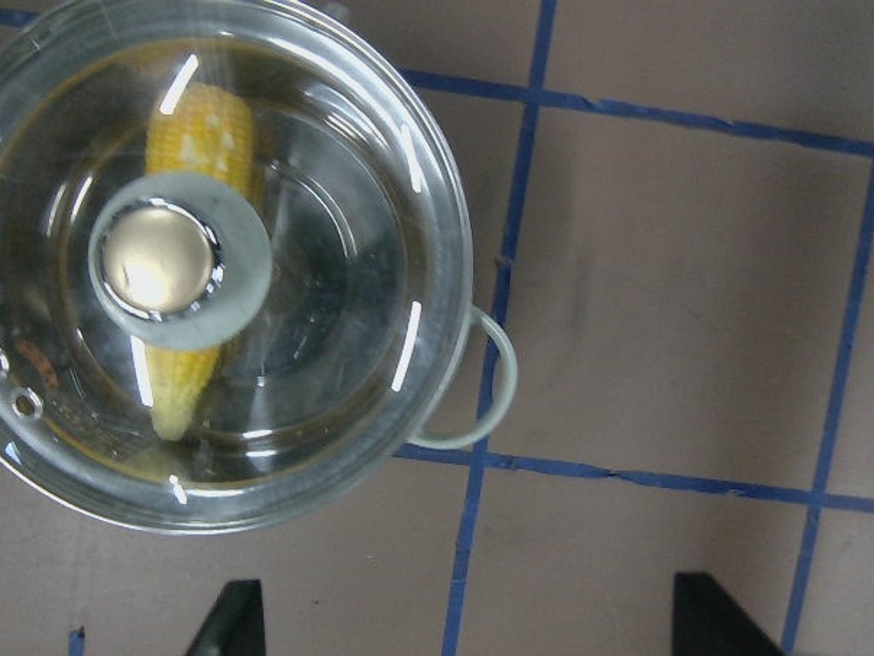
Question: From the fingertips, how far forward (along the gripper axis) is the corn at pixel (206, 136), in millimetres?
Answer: The forward distance from the fingertips along the tool axis to the corn at pixel (206, 136) is 190 mm.

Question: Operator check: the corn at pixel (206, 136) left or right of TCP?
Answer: For alignment with the corn at pixel (206, 136), the direction of travel is left.

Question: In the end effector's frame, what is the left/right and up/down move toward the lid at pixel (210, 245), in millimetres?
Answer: Aligning the claw with the lid at pixel (210, 245) in the end effector's frame takes 85 mm left and 85 mm up.

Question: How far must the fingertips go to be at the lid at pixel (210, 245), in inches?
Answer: From the end effector fingertips to the lid at pixel (210, 245) it is 5.9 in.

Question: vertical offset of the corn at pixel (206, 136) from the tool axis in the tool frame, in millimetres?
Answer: The up/down offset of the corn at pixel (206, 136) from the tool axis, in gripper coordinates, is 142 mm up.

